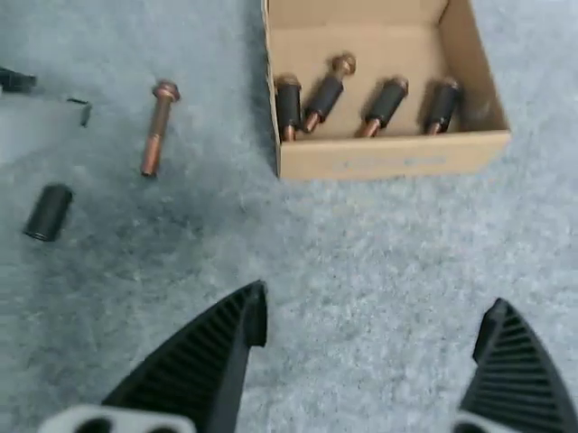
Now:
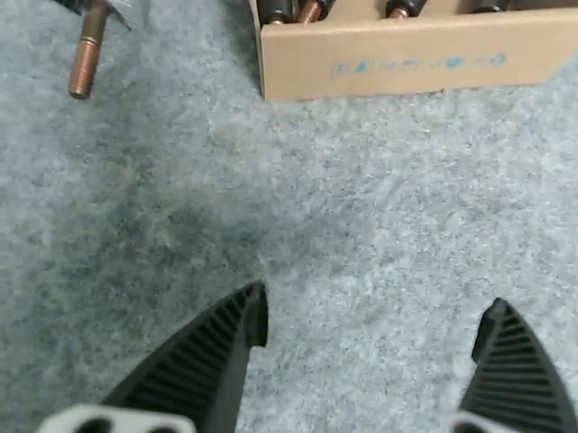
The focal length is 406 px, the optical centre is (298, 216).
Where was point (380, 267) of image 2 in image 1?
[357, 300]
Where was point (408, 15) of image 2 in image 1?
[380, 125]
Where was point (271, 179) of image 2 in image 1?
[283, 238]
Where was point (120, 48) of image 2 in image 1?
[180, 142]
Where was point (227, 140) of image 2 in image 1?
[252, 209]
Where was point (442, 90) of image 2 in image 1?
[403, 176]
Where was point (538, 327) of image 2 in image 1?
[466, 346]
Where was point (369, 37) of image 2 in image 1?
[350, 150]
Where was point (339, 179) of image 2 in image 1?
[329, 238]
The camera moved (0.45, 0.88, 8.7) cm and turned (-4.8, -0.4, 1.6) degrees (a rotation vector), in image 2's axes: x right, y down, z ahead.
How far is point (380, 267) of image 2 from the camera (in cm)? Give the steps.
Same point in image 1: (357, 300)
Lens distortion: small
With the camera's turn undone = (357, 300) rotated by (4.8, 0.4, -1.6) degrees = (361, 263)
Disparity in x = 361 - 380 = -19 px
Pixels from centre = 361 - 298 = 63 px
Depth = (focal length * move right - pixels from centre * move ahead) / disparity = (406 * 0.45 - 63 * 8.7) / (-19) = (182.7 - 548.1) / (-19) = -365.4 / (-19) = 19.2 cm
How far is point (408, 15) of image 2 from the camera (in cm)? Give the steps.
Same point in image 1: (380, 125)
Lens distortion: small
With the camera's turn undone = (380, 125) rotated by (4.8, 0.4, -1.6) degrees = (382, 86)
Disparity in y = 86 - 15 = 71 px
Pixels from centre = 86 - 216 = -130 px
Depth = (focal length * move down - pixels from centre * move ahead) / disparity = (406 * 0.88 - (-130) * 8.7) / 71 = (357.28 - (-1131)) / 71 = 1488.28 / 71 = 21.0 cm
